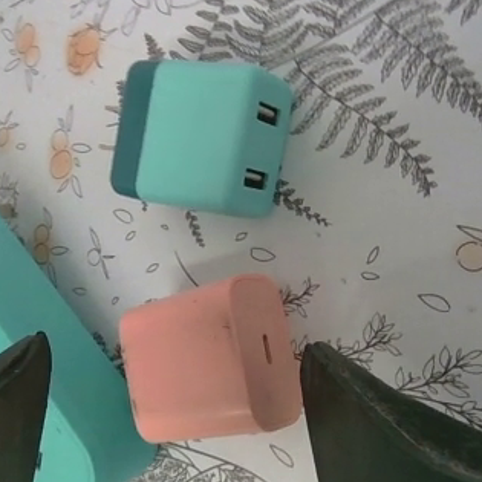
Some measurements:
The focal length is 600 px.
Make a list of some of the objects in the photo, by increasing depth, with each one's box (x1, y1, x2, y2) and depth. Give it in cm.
- pink plastic block: [119, 274, 301, 442], 15.8 cm
- teal plastic cube: [112, 61, 292, 217], 16.1 cm

